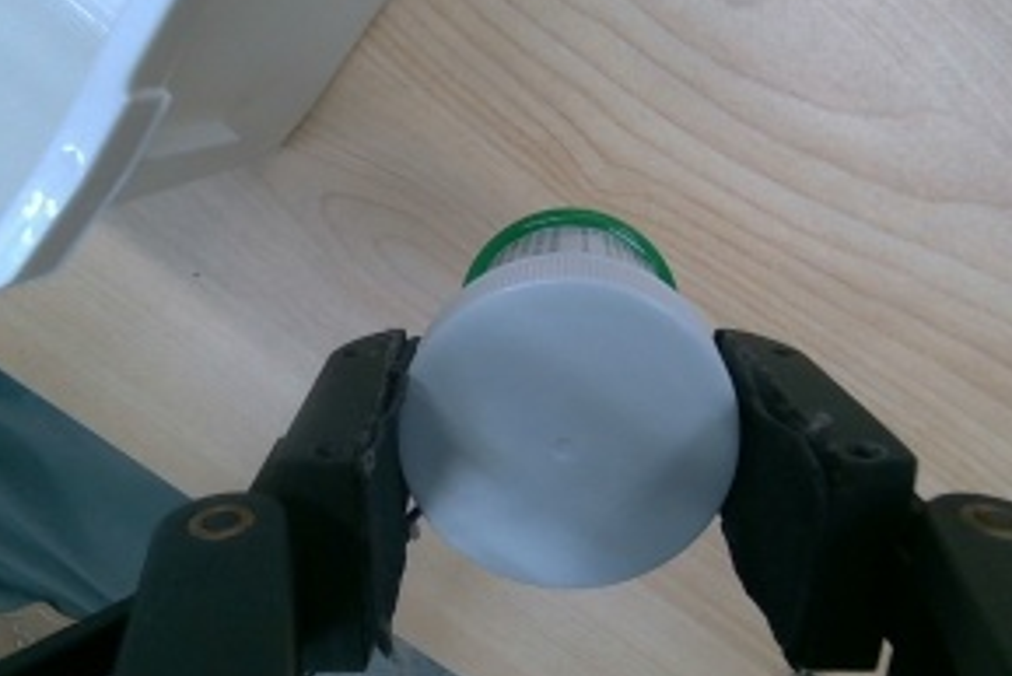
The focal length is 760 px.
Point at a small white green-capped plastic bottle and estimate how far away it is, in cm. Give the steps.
Pixel: (569, 408)
Opposite edges: (420, 505), (702, 316)
Span in pixels = √((702 − 420)² + (505 − 316)²) = 339 px
True span ≈ 3.6 cm
Depth = focal length × true span ÷ span in pixels = 760 × 3.6 ÷ 339 = 8.1 cm
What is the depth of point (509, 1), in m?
0.215
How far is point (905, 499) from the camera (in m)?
0.069
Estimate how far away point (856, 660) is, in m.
0.074
